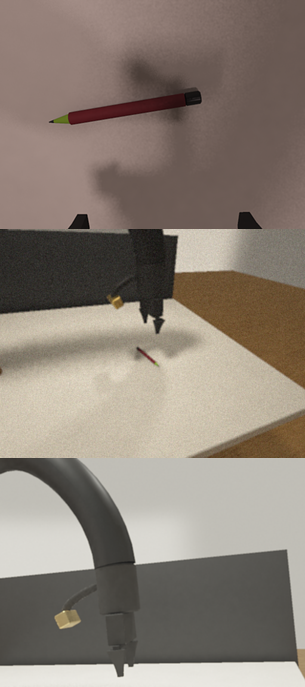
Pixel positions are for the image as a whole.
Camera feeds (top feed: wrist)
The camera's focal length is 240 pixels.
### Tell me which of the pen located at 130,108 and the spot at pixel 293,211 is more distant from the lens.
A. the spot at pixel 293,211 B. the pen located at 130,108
A

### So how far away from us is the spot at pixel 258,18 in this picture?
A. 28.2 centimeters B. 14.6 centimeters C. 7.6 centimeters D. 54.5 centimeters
B

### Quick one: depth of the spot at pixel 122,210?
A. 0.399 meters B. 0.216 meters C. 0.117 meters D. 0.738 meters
B

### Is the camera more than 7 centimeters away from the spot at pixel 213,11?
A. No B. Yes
B

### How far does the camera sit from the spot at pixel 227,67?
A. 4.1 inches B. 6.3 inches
B

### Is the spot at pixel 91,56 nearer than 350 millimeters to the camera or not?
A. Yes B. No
A

